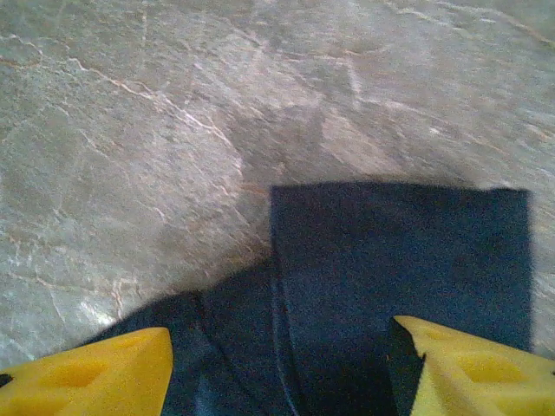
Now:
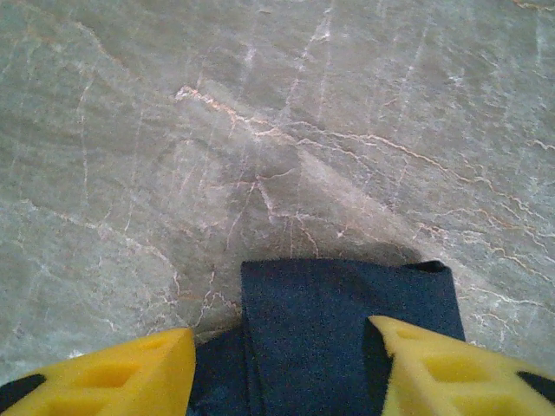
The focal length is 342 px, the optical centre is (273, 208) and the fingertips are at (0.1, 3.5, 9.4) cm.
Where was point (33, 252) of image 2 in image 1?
[79, 122]
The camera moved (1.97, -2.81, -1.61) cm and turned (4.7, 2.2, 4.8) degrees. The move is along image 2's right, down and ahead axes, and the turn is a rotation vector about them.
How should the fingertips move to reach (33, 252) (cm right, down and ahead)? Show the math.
Match in image 1: (79, 122)
Lens distortion: small
Without the rotation = (79, 122) rotated by (-4.7, -2.2, -4.8) degrees = (59, 167)
Disparity in y = 167 - 252 = -85 px
Pixels from centre = 167 - 208 = -41 px
Depth = (focal length * move down - pixels from centre * move ahead) / disparity = (342 * (-2.81) - (-41) * (-1.61)) / (-85) = (-961.02 - 66.01) / (-85) = -1027.03 / (-85) = 12.1 cm
Right of the camera = (x - centre x) * depth / focal length = (33 - 273) * 12.1 / 342 = -8.5 cm
Down from the camera = (y - centre y) * depth / focal length = (252 - 208) * 12.1 / 342 = 1.6 cm
From the fingertips = (right, down, depth) - fingertips = (-8.5, 1.6, 12.1) - (0.1, 3.5, 9.4) = (-8.6, -1.9, 2.7) cm
Is that point where the fingertips would close? no
